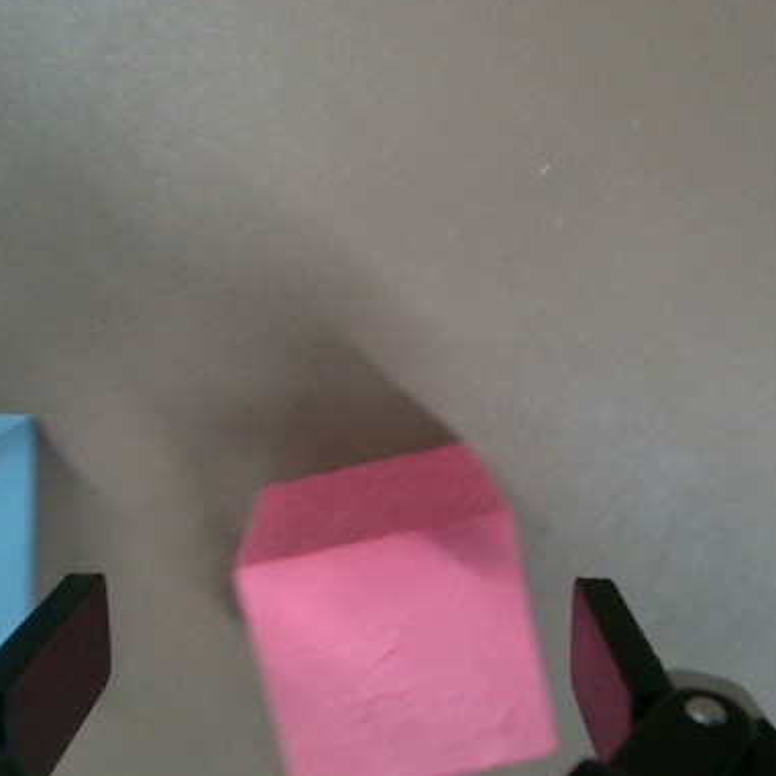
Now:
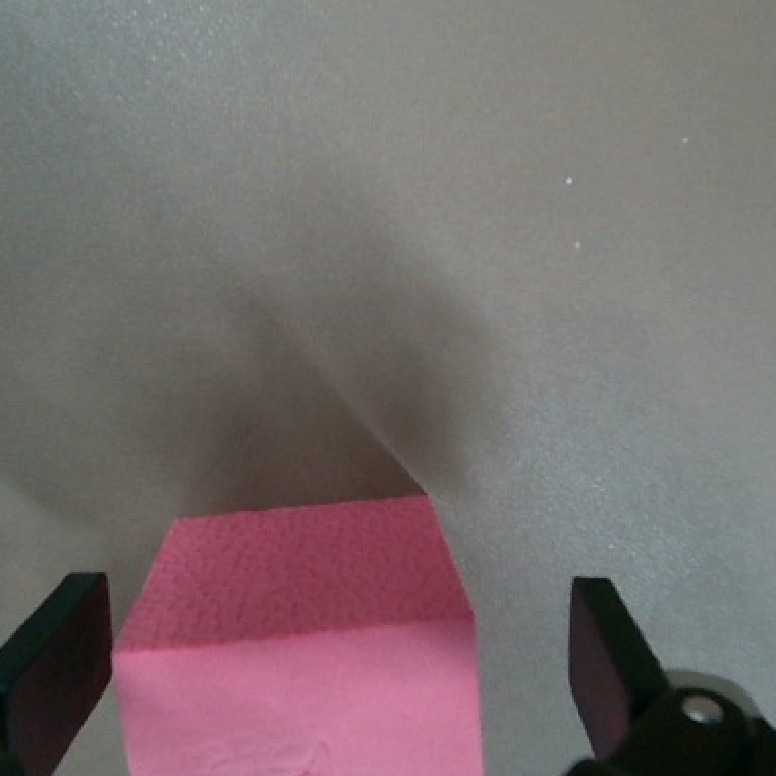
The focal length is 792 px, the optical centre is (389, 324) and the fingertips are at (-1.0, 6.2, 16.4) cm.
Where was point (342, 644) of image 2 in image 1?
[407, 544]
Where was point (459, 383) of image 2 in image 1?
[478, 353]
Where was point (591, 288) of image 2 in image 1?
[578, 257]
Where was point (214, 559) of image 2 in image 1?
[299, 507]
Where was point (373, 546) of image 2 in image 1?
[423, 481]
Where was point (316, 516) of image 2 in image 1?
[375, 469]
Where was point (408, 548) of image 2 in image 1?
[452, 479]
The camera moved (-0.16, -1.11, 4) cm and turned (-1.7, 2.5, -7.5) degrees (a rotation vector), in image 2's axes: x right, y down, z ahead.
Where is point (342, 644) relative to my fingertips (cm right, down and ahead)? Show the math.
In image 1: (407, 544)
Lens distortion: small
Without the rotation = (407, 544) rotated by (1.7, -2.5, 7.5) degrees = (345, 517)
Disparity in y = 517 - 644 = -127 px
Pixels from centre = 517 - 324 = 193 px
Depth = (focal length * move down - pixels from centre * move ahead) / disparity = (792 * (-1.11) - 193 * 4) / (-127) = (-879.12 - 772) / (-127) = -1651.12 / (-127) = 13.0 cm
Right of the camera = (x - centre x) * depth / focal length = (342 - 389) * 13.0 / 792 = -0.8 cm
Down from the camera = (y - centre y) * depth / focal length = (644 - 324) * 13.0 / 792 = 5.3 cm
Offset = (right, down, depth) - fingertips = (-0.8, 5.3, 13.0) - (-1.0, 6.2, 16.4) = (0.2, -0.9, -3.4) cm
If I closed now, would that point be between the fingertips? maybe
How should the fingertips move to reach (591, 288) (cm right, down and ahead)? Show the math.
In image 1: (578, 257)
Lens distortion: small
Without the rotation = (578, 257) rotated by (1.7, -2.5, 7.5) degrees = (551, 257)
Disparity in x = 551 - 591 = -40 px
Pixels from centre = 551 - 389 = 162 px
Depth = (focal length * move right - pixels from centre * move ahead) / disparity = (792 * (-0.16) - 162 * 4) / (-40) = (-126.72 - 648) / (-40) = -774.72 / (-40) = 19.4 cm
Right of the camera = (x - centre x) * depth / focal length = (591 - 389) * 19.4 / 792 = 4.9 cm
Down from the camera = (y - centre y) * depth / focal length = (288 - 324) * 19.4 / 792 = -0.9 cm
Offset = (right, down, depth) - fingertips = (4.9, -0.9, 19.4) - (-1.0, 6.2, 16.4) = (5.9, -7.1, 3.0) cm
If I closed now, would that point be between the fingertips? no
